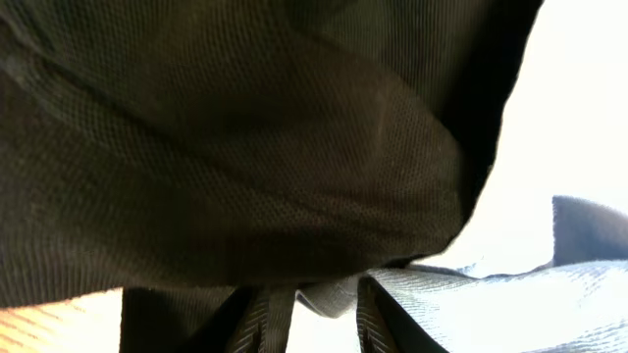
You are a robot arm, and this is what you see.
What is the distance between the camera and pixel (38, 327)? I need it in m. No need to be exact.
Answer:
0.12m
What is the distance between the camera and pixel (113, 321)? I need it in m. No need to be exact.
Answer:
0.13m
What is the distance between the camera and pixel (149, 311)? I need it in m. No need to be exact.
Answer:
0.10m
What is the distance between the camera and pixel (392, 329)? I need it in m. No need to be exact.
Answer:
0.06m
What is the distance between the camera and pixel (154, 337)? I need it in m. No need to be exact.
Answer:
0.10m
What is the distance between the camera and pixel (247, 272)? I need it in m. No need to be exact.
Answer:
0.08m
